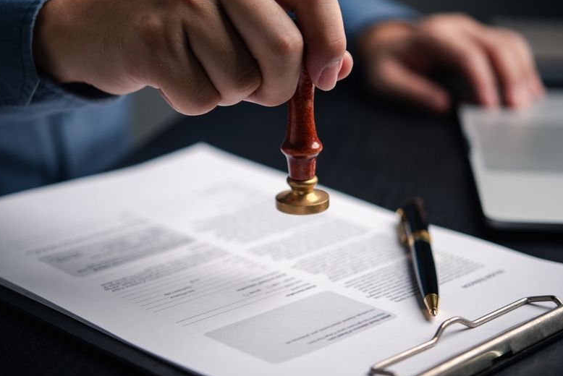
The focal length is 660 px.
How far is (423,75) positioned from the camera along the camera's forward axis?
3.21 feet

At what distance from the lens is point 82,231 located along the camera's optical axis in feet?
1.69

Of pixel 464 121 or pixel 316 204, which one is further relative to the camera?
pixel 464 121

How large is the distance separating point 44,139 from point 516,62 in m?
0.65

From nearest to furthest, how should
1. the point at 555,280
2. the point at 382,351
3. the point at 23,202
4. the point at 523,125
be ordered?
the point at 382,351 → the point at 555,280 → the point at 23,202 → the point at 523,125

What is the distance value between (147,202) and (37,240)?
108mm

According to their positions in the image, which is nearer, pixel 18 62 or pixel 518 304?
pixel 518 304

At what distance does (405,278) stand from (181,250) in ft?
0.53

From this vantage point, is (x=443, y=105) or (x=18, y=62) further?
(x=443, y=105)

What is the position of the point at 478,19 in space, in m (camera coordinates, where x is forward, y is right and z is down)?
(1.62, 0.48, -0.42)

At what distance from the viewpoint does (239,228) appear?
1.71 feet

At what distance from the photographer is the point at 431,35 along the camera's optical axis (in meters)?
0.92

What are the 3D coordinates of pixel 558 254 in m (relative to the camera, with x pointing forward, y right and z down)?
(0.50, 0.21, 0.05)

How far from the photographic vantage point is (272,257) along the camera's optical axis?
47cm

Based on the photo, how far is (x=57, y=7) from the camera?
48 centimetres

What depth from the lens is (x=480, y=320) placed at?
379 mm

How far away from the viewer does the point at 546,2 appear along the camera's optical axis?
1584 mm

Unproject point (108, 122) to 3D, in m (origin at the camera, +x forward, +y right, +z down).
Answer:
(1.02, -0.27, -0.10)

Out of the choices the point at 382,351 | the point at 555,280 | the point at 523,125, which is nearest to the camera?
the point at 382,351

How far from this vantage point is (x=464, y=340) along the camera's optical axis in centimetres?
36

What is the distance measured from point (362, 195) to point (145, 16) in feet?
0.95

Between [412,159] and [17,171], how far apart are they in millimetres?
505

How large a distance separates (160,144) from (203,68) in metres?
0.36
